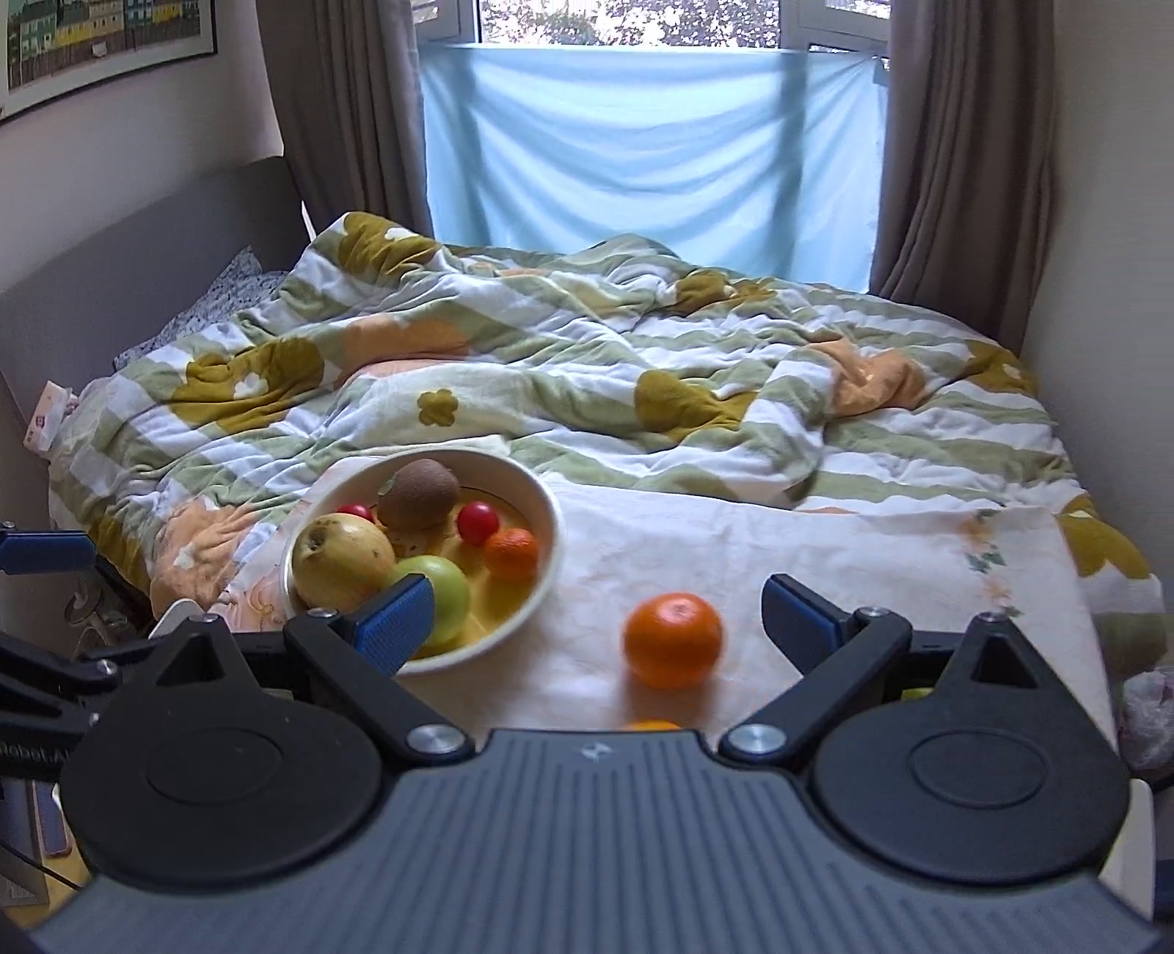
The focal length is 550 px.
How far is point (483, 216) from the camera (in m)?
1.498
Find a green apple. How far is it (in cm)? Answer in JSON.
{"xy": [450, 588], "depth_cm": 28.7}
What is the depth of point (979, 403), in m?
0.763
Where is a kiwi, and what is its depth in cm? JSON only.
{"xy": [422, 492], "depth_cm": 35.7}
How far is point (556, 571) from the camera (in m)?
0.311
